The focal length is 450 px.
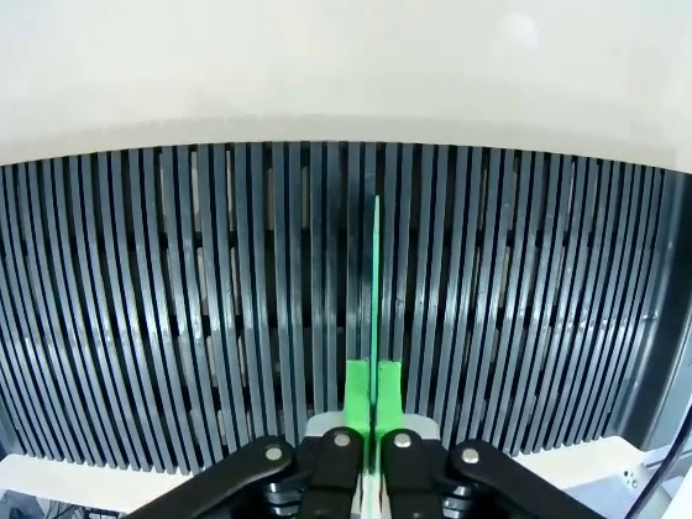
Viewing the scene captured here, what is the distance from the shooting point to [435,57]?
0.19 metres

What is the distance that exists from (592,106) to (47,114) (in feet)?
0.94

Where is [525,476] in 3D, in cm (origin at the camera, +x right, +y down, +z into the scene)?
(4.1, 5.0, 8.8)

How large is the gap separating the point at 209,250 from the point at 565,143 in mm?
186

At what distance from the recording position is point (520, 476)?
0.09 meters

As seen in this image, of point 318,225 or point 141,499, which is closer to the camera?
point 318,225

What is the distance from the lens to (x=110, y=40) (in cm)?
17.6

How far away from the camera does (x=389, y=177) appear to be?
0.607 feet

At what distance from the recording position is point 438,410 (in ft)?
0.73

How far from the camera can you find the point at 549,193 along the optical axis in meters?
0.19

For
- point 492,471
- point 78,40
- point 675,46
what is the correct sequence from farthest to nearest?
point 675,46, point 78,40, point 492,471

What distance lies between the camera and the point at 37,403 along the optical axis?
0.20 metres

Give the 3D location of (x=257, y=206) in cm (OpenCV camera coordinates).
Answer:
(-3.7, -2.2, 18.4)

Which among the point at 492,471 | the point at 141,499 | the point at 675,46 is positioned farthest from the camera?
the point at 141,499

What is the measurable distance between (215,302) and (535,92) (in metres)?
0.19

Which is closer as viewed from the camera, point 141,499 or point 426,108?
point 426,108

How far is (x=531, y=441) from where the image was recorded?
0.23 metres

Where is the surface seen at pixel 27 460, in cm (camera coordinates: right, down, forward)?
(-23.3, 14.3, 23.7)

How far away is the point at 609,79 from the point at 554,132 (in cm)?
5.0

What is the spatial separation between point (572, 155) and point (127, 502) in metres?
0.35

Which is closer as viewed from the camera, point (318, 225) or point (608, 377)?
point (318, 225)

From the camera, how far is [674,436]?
222 mm

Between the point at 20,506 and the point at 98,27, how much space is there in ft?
6.96
